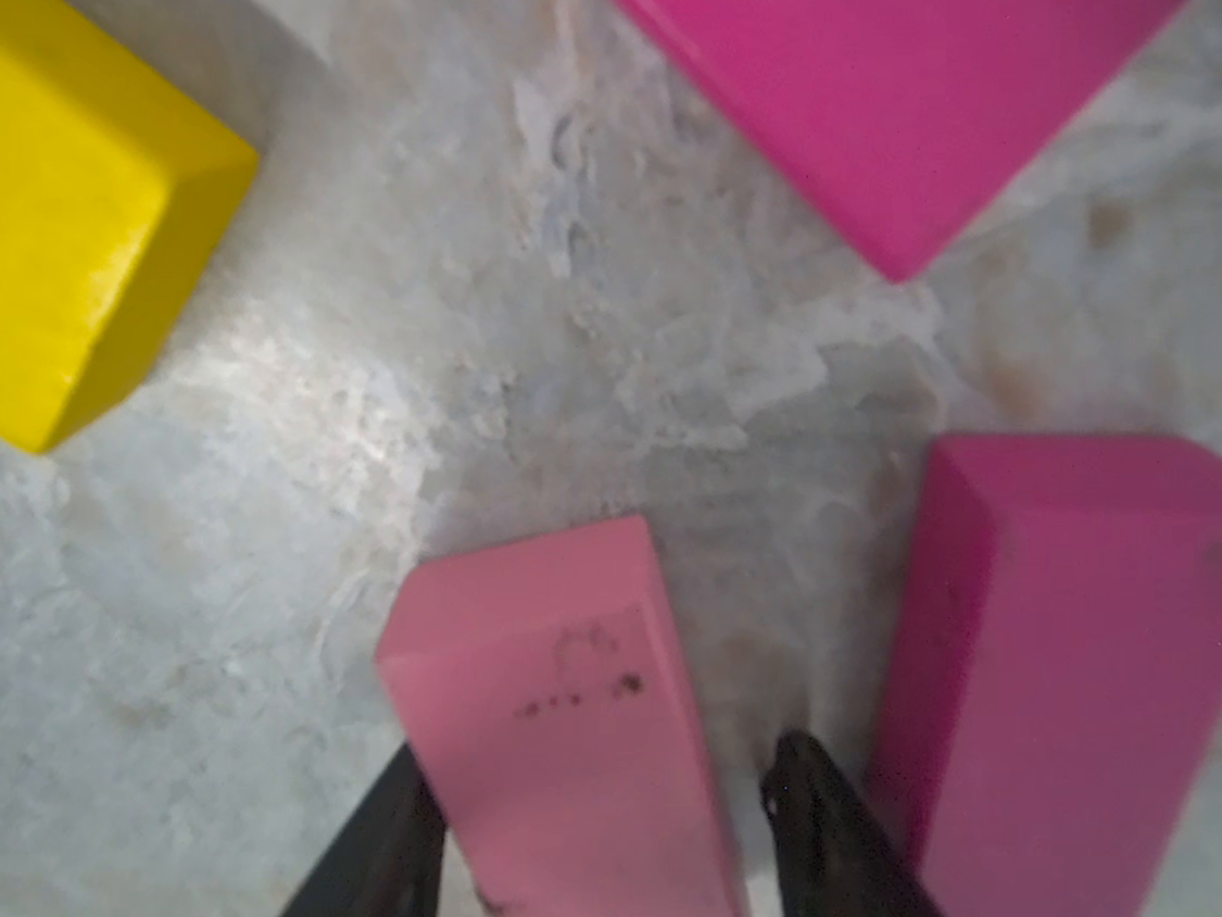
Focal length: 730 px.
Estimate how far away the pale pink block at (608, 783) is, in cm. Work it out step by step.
Real size: about 2.8 cm
Edge pixels: (450, 826), (707, 757)
Apparent size = sqrt((707 - 450)^2 + (826 - 757)^2) = 266 px
Distance from the camera = focal length * real size / apparent size = 730 * 2.8 / 266 = 7.7 cm
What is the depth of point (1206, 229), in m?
0.07
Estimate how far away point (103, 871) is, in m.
0.11
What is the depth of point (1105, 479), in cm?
7.1
